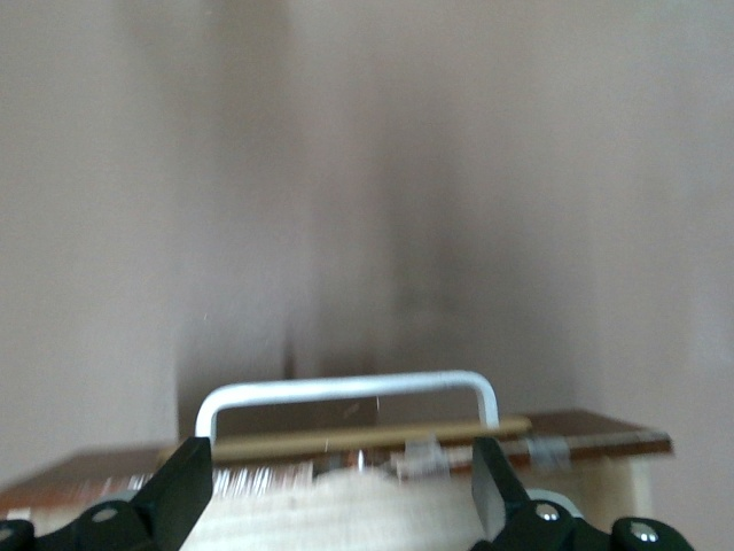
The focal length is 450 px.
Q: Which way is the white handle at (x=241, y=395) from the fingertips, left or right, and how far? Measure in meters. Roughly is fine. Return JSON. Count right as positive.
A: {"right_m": -0.09}
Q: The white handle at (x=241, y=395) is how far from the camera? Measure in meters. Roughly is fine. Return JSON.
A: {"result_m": 0.33}
